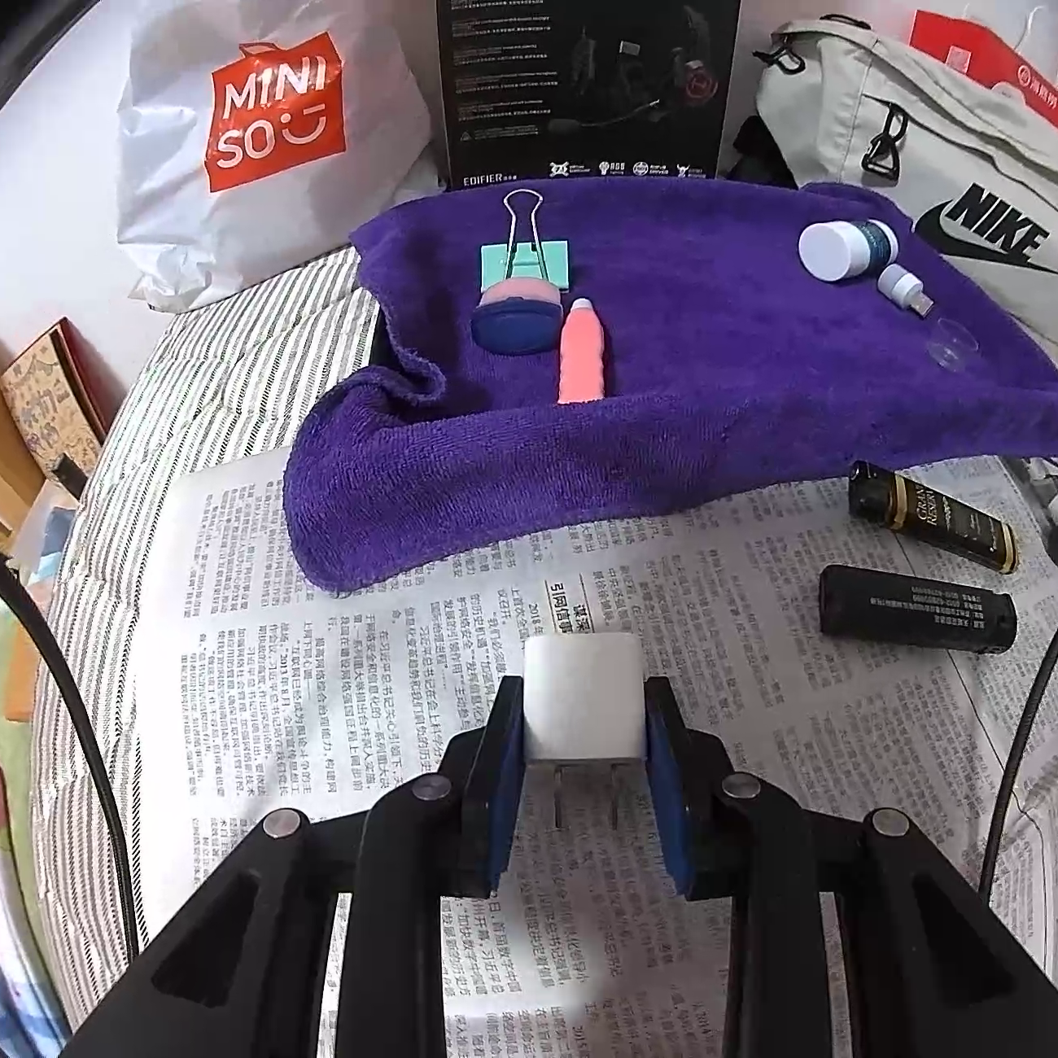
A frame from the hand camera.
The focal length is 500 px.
Q1. Using the small white bottle at <903, 290> as the anchor, say whether the green binder clip at <526, 260> is right or left of it in the image.
A1. Left.

Q2. What horizontal direction, left or right, takes the small white bottle at <903, 290> to the white plug adapter at <584, 692> in this picture?
A2. Left.

Q3. When the small white bottle at <903, 290> is moved to the blue-pink round case at <514, 320>, does it go right or left in the photo?
A3. Left.

Q4. Direction in the image for moving the newspaper at <428, 651> to the pink tube at <582, 352>? Answer up or down.
A4. Up.

Q5. For the white plug adapter at <584, 692> to reach the small white bottle at <903, 290>, which depth direction relative to the camera is needed: farther or closer?
A5. Farther.

Q6. If the blue-white bottle at <847, 245> is your reference, is the white plug adapter at <584, 692> up or down in this image?
A6. Down.

